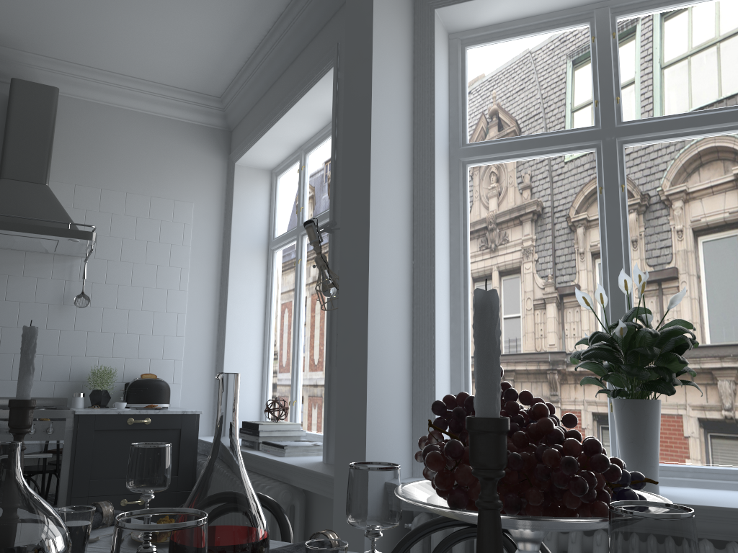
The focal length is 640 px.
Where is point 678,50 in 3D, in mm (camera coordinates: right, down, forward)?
(1299, -951, 2683)

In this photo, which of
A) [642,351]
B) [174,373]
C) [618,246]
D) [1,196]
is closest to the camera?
[642,351]

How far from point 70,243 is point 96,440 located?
3.97 ft

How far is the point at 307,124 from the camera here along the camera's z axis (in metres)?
4.15

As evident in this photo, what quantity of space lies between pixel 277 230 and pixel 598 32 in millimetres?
2797

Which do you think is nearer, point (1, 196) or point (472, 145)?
point (472, 145)

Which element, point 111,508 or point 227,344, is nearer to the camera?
point 111,508

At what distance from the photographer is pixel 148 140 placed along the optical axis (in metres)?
4.68

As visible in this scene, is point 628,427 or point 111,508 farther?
point 628,427

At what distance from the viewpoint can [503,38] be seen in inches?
118

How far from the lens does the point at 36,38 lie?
407 cm

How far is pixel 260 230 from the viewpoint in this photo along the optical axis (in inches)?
193

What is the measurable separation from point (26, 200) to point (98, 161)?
73cm

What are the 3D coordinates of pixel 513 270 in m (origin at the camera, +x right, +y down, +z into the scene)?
(0.63, -0.03, 2.80)

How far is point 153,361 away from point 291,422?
126 cm

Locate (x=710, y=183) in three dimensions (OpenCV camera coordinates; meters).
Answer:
(1.36, -0.37, 2.55)

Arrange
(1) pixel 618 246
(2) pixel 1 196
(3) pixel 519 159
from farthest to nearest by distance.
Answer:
(2) pixel 1 196
(3) pixel 519 159
(1) pixel 618 246

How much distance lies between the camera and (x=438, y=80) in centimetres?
287

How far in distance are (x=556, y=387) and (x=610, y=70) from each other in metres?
1.37

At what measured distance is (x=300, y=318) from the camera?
14.1 ft

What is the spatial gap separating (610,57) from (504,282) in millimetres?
1068

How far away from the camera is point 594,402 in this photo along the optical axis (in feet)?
8.46

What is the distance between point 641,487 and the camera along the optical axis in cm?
82
